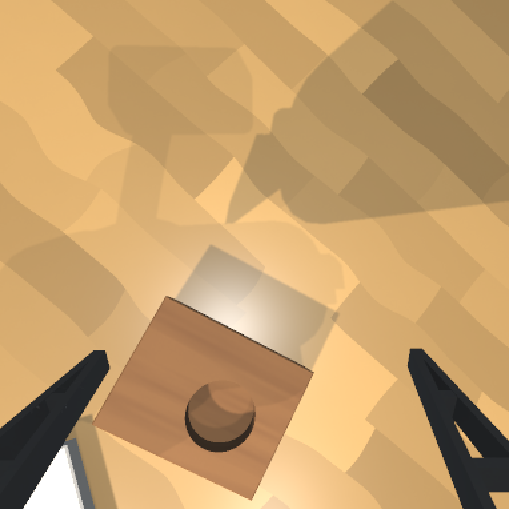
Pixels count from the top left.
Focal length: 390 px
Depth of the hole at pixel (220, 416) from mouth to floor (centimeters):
1.1
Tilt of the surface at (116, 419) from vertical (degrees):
90
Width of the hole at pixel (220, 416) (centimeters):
2.5
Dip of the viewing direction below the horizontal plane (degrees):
80
